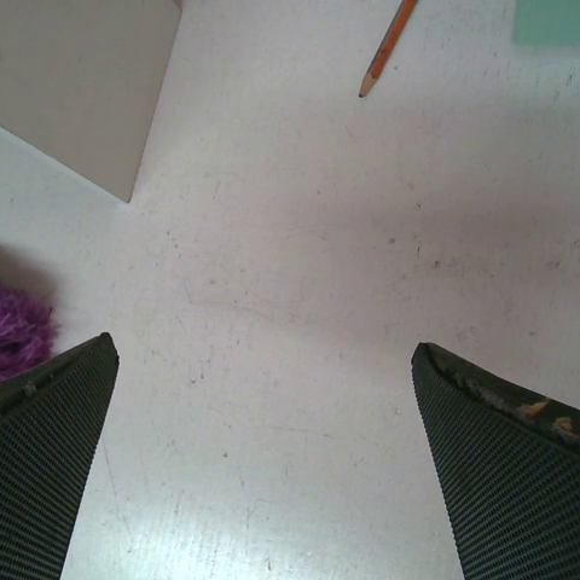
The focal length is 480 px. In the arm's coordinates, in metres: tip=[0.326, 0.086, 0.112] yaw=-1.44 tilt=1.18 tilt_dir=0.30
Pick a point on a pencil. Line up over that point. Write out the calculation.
Pencil: pixel (402, 21)
Where the gripper would land: (340, 381)
Error right in the image: about 0.045 m
Error up in the image: about 0.198 m
Image right, in the arm's axes = (cos(yaw), sin(yaw)) = (cos(-1.44), sin(-1.44)) = (0.130, -0.991)
Image up, in the arm's axes = (-sin(yaw), cos(yaw)) = (0.991, 0.130)
Move = error right * image right + error up * image up = 0.045 * (0.130, -0.991) + 0.198 * (0.991, 0.130) = (0.202, -0.019) m
Goal = tip + move = (0.326, 0.086) + (0.202, -0.019) = (0.528, 0.067) m
Distance to move = sqrt(0.202^2 + (-0.019)^2) = 0.203 m
Lined up already (within 0.02 m)? 0.203 >= 0.02, so no
